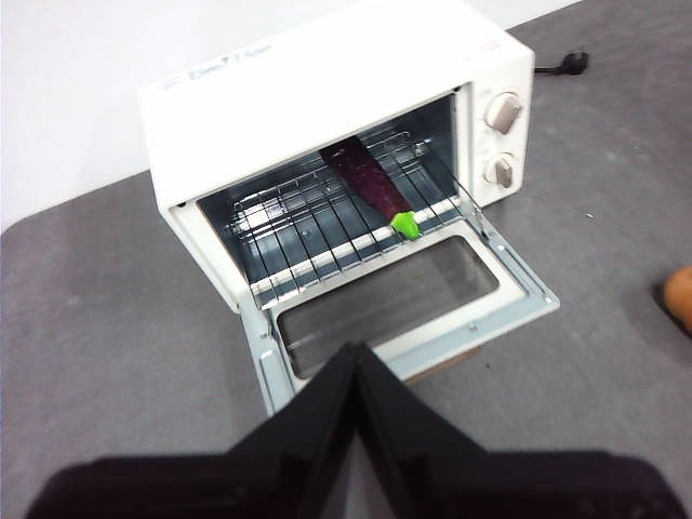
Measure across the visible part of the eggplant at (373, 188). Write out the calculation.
True size ≈ 3.6 cm
Edges: (363, 199), (387, 175)
Size in the image = √((387 - 363)² + (199 - 175)²) = 34 px
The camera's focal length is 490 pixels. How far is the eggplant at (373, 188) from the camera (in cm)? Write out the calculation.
Distance = focal length × true size / size in the image = 490 × 3.6 / 34 = 51.9 cm
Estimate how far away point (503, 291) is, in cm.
48.0
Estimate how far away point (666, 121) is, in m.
0.633
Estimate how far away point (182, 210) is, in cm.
41.4
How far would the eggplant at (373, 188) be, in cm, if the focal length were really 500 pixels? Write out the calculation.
Distance = focal length × true size / size in the image = 500 × 3.6 / 34 = 52.9 cm
